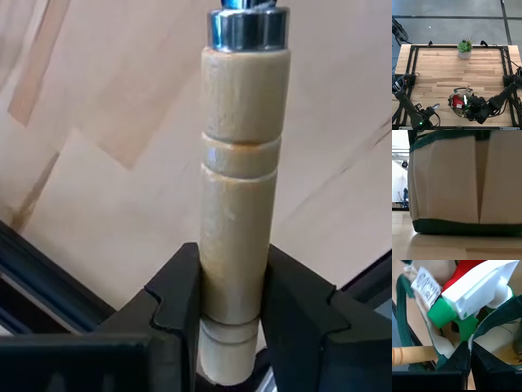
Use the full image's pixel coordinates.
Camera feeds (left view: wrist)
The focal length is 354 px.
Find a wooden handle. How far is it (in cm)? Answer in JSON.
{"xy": [242, 174], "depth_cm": 7.3}
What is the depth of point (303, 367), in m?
0.06
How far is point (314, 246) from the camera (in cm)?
19.8
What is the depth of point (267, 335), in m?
0.09
